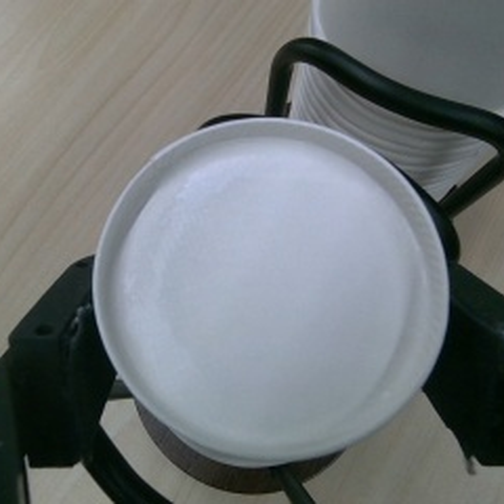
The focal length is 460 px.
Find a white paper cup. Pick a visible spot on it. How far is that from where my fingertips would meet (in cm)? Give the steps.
Where the fingertips would meet: at (255, 282), depth ≈ 11.4 cm
White paper cup: at (269, 276), depth ≈ 7.6 cm
Ahead = object depth − fingertip depth = 7.6 − 11.4 = -3.8 cm
Right of the fingertips ≈ -0.1 cm
Down from the fingertips ≈ -0.4 cm
Total distance = √(ahead² + right² + down²) = √((-3.8)² + (-0.1)² + (-0.4)²) = 3.8 cm
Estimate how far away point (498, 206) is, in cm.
23.3
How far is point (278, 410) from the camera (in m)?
0.069
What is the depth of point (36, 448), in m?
0.073
